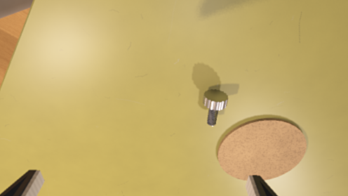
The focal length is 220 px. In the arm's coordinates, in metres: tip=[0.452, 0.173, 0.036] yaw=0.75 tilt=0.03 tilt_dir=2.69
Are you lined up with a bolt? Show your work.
Bolt: at (215, 103)
Where the gripper would land: (158, 68)
Error right in the picture ≈ 0.055 m
Error up in the picture ≈ -0.024 m
Picture right, in the arm's axes = (cos(yaw), sin(yaw)) = (cos(0.75), sin(0.75)) = (0.732, 0.682)
Picture up, in the arm's axes = (-sin(yaw), cos(yaw)) = (-0.682, 0.732)
Move = error right × picture right + error up × picture up = 0.055 × (0.732, 0.682) + (-0.024) × (-0.682, 0.732) = (0.057, 0.020) m
Target = tip + move = (0.452, 0.173) + (0.057, 0.020) = (0.509, 0.193) m
Length of the move = √(0.057² + 0.020²) = 0.060 m
Lined up (within 0.02 m)? 0.060 ≥ 0.02, so no
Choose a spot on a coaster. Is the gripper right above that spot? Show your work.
Coaster: at (262, 149)
Where the gripper would land: (158, 68)
Error right in the picture ≈ 0.125 m
Error up in the picture ≈ -0.102 m
Picture right, in the arm's axes = (cos(yaw), sin(yaw)) = (cos(0.75), sin(0.75)) = (0.732, 0.682)
Picture up, in the arm's axes = (-sin(yaw), cos(yaw)) = (-0.682, 0.732)
Move = error right × picture right + error up × picture up = 0.125 × (0.732, 0.682) + (-0.102) × (-0.682, 0.732) = (0.161, 0.011) m
Target = tip + move = (0.452, 0.173) + (0.161, 0.011) = (0.613, 0.184) m
Length of the move = √(0.161² + 0.011²) = 0.161 m
Lined up (within 0.02 m)? 0.161 ≥ 0.02, so no
